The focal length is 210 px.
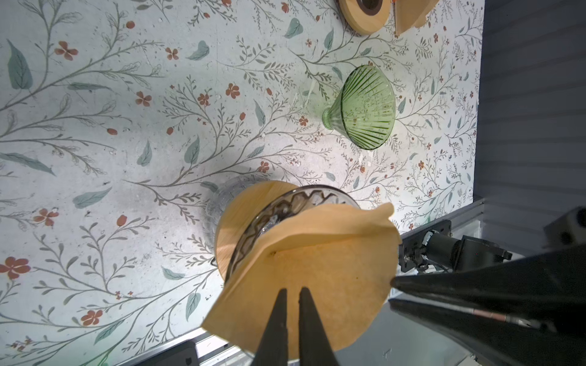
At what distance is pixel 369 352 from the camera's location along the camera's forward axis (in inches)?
17.24

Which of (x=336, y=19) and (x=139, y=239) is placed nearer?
(x=139, y=239)

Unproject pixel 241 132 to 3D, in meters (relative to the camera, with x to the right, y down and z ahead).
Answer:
(-0.066, -0.061, 0.263)

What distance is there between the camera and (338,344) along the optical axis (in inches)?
4.40

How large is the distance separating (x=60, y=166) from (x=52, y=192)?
0.023 metres

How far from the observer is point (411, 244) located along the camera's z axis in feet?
1.497

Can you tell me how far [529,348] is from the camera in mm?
74

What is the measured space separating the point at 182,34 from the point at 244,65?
0.070m

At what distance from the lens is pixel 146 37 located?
0.679 ft

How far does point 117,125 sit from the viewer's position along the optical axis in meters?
0.204

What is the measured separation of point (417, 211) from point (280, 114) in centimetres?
38.5

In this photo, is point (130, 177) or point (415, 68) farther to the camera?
point (415, 68)

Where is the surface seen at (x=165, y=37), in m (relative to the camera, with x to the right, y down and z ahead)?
(-0.133, -0.143, 0.214)

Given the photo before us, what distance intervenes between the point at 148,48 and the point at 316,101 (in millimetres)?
211

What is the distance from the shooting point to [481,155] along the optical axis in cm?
62.5

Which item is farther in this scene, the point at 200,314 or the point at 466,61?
the point at 466,61

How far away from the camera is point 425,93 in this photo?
0.437m

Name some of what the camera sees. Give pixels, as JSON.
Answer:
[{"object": "tan paper cone coffee filter", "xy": [316, 269]}, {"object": "clear ribbed glass dripper", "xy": [285, 206]}]
